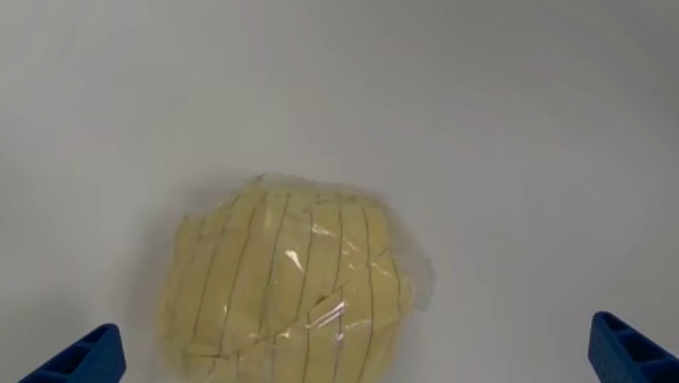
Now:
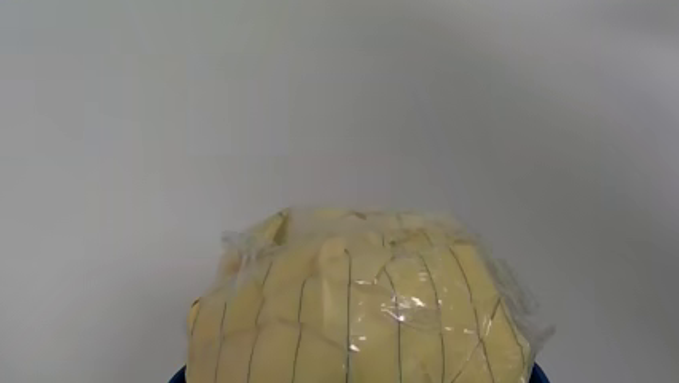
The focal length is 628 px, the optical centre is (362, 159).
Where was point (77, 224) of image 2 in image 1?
out of view
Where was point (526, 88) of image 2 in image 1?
out of view
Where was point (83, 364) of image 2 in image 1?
[95, 120]
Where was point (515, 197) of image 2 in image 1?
out of view
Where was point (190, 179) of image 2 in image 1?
out of view
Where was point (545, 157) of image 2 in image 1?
out of view
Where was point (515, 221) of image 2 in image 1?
out of view
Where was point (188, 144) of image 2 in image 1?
out of view
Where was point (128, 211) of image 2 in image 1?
out of view
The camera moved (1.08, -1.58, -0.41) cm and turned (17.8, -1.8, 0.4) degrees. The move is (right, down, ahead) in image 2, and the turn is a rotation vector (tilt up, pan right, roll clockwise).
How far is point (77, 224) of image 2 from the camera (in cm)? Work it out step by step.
Match in image 1: out of view, so can't triangulate
Estimated depth ≈ 22.9 cm
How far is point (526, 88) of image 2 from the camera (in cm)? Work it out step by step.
Match in image 1: out of view, so can't triangulate
Estimated depth ≈ 32.7 cm
